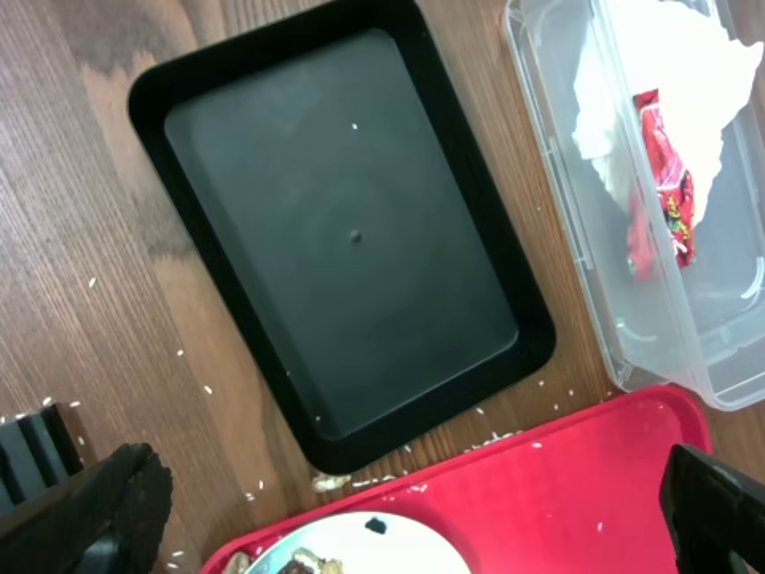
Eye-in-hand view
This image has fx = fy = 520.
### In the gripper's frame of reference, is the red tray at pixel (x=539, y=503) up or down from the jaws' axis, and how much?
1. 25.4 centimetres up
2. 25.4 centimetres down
2

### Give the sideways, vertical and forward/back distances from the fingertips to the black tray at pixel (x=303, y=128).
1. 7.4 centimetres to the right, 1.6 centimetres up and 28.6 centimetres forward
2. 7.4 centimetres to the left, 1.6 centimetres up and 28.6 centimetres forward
2

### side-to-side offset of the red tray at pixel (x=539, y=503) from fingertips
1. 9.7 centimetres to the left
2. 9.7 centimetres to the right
2

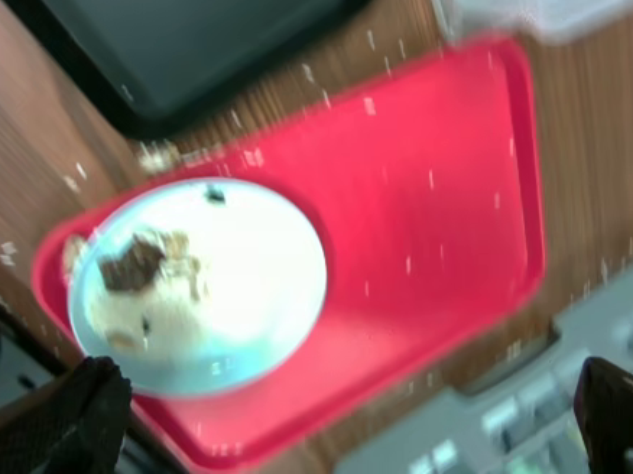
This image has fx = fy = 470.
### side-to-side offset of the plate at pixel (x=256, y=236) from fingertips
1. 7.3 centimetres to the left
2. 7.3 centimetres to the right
1

